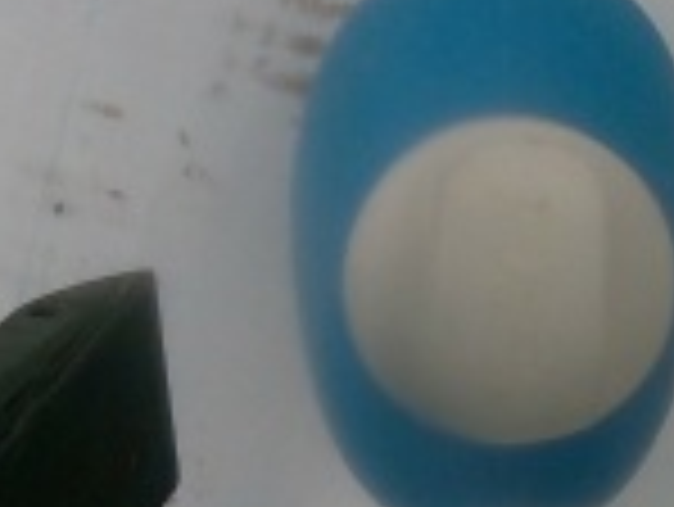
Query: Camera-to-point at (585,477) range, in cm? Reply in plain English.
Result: Roughly 12.8 centimeters.
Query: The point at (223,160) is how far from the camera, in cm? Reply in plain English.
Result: The point at (223,160) sits about 31.7 centimeters away.
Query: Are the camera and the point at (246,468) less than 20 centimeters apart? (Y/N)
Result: N
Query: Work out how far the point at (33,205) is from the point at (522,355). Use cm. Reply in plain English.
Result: Best guess: 25.4 centimeters.
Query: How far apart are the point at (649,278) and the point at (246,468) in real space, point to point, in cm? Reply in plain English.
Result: Roughly 25.4 centimeters in a straight line.
